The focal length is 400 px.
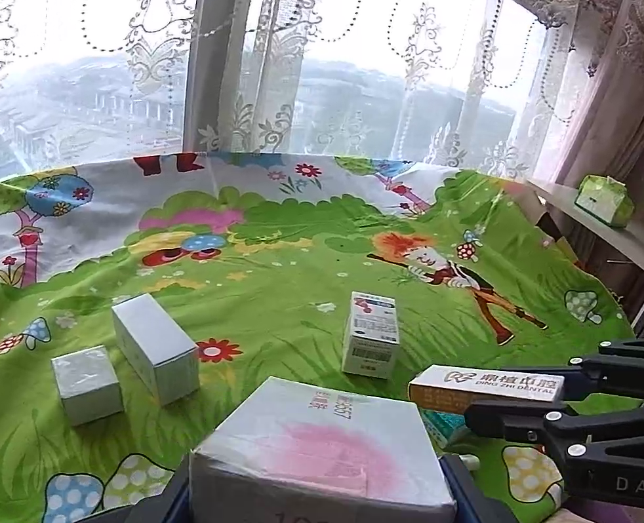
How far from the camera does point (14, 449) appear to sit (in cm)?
19.7

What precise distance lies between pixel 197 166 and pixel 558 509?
624 millimetres

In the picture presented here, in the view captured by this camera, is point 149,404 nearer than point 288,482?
No

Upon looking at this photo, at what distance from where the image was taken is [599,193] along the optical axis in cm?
67.7

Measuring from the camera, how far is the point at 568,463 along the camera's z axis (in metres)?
0.11

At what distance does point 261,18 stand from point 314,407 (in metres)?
0.62

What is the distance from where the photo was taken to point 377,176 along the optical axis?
746mm

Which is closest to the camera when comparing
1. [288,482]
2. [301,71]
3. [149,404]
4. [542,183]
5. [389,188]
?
[288,482]

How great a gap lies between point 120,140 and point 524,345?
0.62 meters

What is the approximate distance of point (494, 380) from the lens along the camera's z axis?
18.3 centimetres

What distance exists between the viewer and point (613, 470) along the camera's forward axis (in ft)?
0.31

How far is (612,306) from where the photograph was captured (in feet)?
1.59

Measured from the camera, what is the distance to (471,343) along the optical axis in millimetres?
395

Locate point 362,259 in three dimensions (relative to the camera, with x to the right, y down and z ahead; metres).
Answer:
(0.052, -0.003, 0.517)

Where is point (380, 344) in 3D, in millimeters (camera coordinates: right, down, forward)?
(45, 64, 307)

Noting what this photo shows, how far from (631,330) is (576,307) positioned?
0.10 m

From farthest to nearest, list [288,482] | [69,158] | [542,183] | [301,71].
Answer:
[542,183] → [301,71] → [69,158] → [288,482]

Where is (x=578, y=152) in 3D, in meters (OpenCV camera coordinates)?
(0.690, -0.340, 0.931)

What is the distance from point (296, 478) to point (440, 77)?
2.706 ft

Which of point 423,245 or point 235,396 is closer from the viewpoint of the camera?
point 235,396

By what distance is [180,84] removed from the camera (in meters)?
0.56

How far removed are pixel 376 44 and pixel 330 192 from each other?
0.30m
